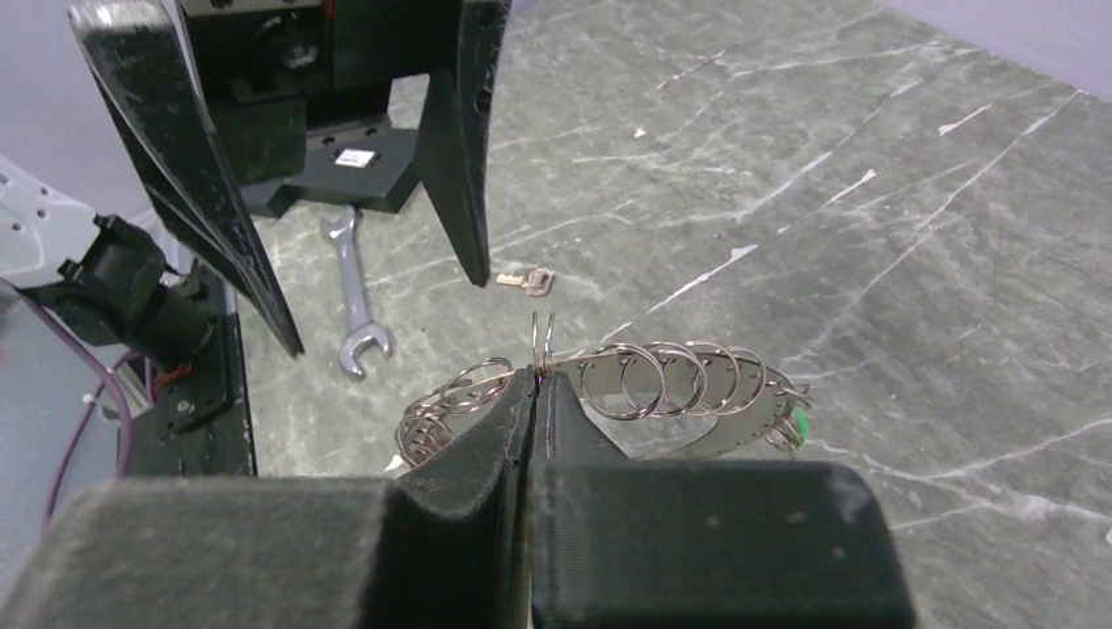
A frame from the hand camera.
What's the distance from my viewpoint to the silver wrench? 0.496 m.
